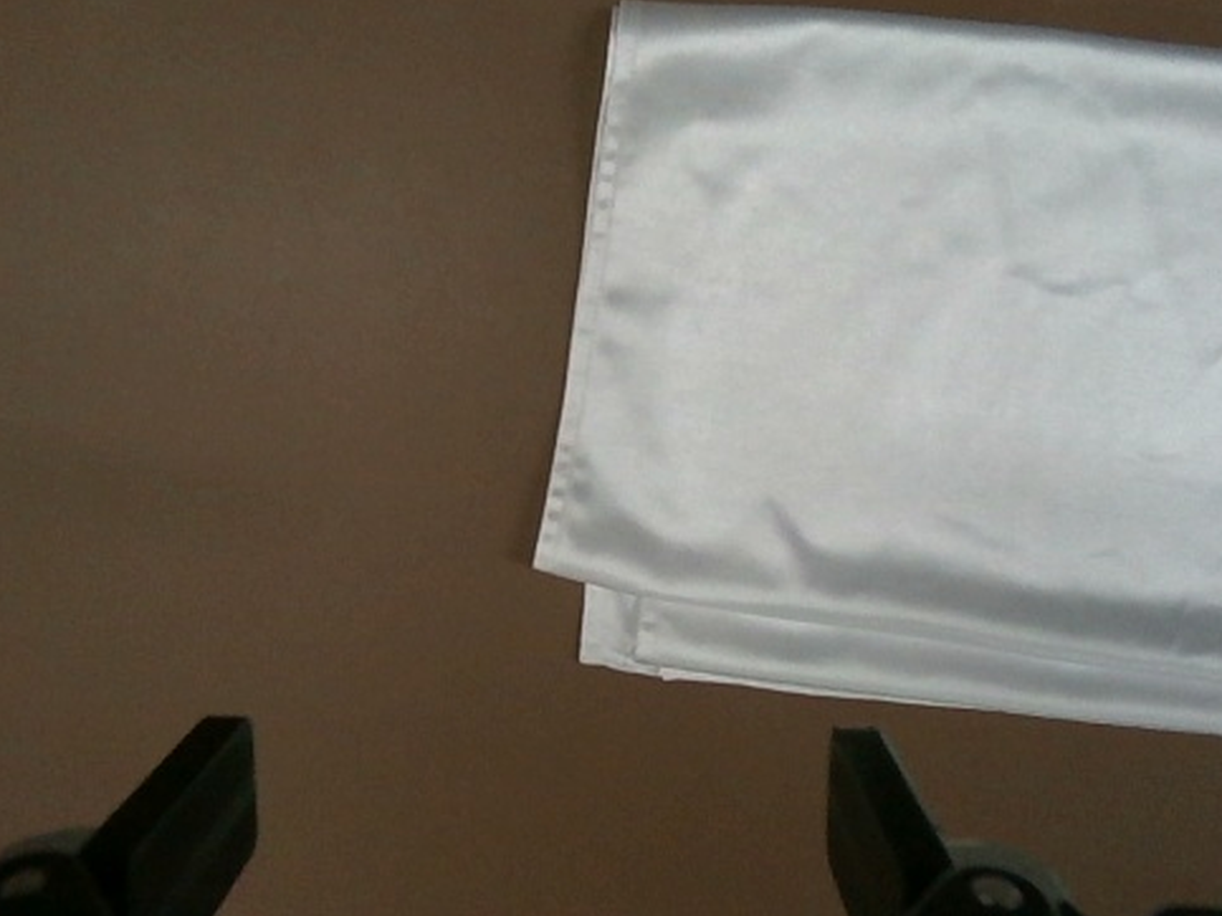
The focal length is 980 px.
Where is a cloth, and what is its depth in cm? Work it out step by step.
Pixel: (987, 390)
Edges: (966, 704), (1034, 32)
Size in the image = sqrt((1034 - 966)**2 + (704 - 32)**2) = 675 px
True size ~ 35.7 cm
Depth = focal length * true size / size in the image = 980 * 35.7 / 675 = 51.8 cm
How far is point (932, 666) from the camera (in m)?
0.525
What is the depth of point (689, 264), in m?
0.527
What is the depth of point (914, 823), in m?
0.120
